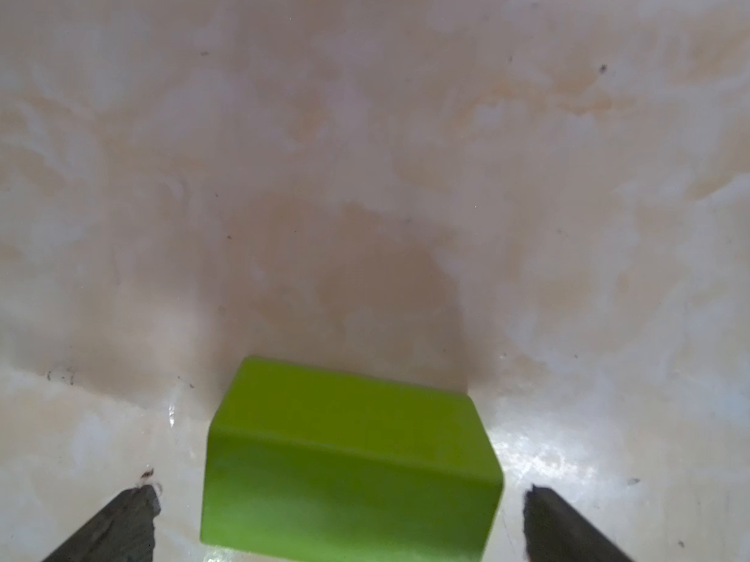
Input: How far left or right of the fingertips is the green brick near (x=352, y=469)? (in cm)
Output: right 0.4 centimeters
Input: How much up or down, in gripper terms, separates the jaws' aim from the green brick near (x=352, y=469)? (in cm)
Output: up 2.1 centimeters
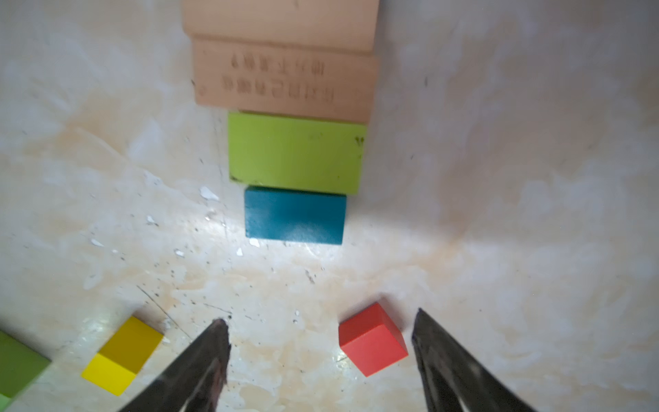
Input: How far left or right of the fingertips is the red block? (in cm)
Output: right 2.9 centimeters
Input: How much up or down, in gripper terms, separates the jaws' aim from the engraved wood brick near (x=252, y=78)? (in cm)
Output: up 8.7 centimeters
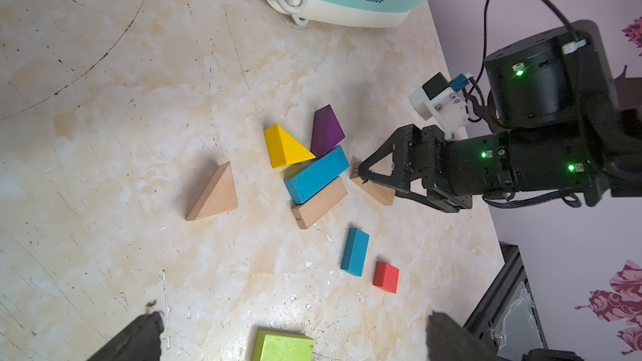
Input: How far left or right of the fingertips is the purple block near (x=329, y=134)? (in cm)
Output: right 4.9 centimeters
